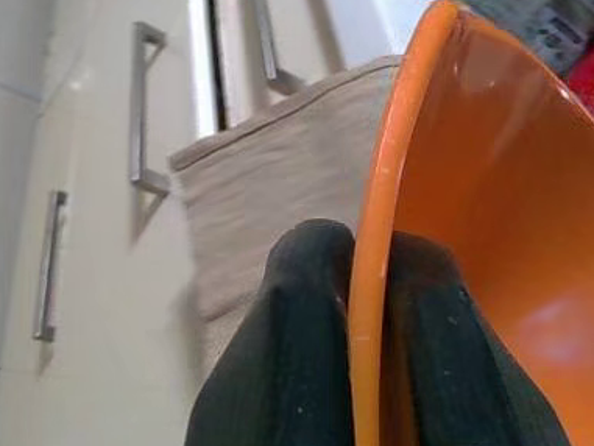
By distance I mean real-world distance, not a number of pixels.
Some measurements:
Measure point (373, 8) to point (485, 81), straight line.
26.6cm
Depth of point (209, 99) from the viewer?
50.7cm
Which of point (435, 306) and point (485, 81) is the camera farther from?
point (485, 81)
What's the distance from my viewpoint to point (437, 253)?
7.9cm
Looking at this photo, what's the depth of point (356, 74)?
33.6cm
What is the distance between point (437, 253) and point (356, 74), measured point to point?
27.0cm
